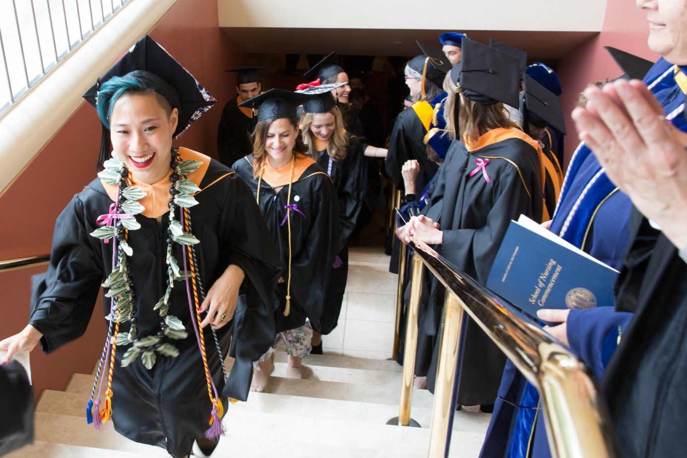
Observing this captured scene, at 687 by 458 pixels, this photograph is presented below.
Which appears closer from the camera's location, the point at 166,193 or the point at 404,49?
the point at 166,193

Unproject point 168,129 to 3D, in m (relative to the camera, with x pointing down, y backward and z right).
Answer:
(-0.37, -2.07, -0.66)

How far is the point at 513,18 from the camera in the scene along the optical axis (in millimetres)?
5473

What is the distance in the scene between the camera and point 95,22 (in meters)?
3.85

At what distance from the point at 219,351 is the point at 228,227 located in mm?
532

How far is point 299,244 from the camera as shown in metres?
3.65

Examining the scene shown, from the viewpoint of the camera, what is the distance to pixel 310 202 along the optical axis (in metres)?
3.60

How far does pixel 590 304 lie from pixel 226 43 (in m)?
5.94

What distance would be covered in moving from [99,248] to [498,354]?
6.51 feet

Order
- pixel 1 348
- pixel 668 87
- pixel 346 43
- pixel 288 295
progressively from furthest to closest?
1. pixel 346 43
2. pixel 288 295
3. pixel 1 348
4. pixel 668 87

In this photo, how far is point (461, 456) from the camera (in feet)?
8.03

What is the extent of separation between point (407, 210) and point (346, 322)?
68.0 inches

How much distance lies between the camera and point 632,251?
0.97m

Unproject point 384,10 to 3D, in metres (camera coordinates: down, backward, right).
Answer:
(-2.31, -5.70, 0.43)

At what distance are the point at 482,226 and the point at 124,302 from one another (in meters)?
1.68

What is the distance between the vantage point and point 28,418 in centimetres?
95

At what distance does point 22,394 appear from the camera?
3.16 feet

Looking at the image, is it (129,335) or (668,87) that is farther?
(129,335)

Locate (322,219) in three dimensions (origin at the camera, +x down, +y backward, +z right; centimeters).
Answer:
(-6, -364, -13)

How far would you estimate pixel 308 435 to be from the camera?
2690 mm

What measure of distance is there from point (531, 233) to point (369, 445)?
59.1 inches

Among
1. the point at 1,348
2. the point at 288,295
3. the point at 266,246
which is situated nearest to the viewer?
the point at 1,348
